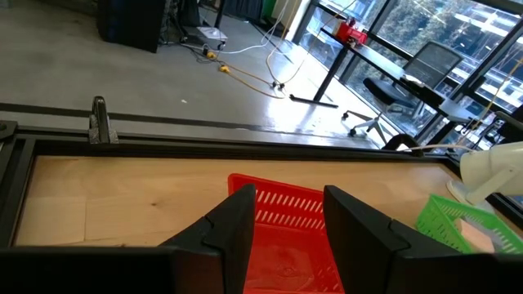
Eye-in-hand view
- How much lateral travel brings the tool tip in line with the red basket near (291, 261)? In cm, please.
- Right 1.8 centimetres.
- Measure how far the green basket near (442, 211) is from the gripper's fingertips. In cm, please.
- 37.0 centimetres.
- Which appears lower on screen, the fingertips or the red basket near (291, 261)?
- The red basket near (291, 261).
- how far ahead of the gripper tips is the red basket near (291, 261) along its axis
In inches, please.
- 4.8 inches.
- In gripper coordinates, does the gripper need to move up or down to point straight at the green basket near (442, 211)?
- Down.
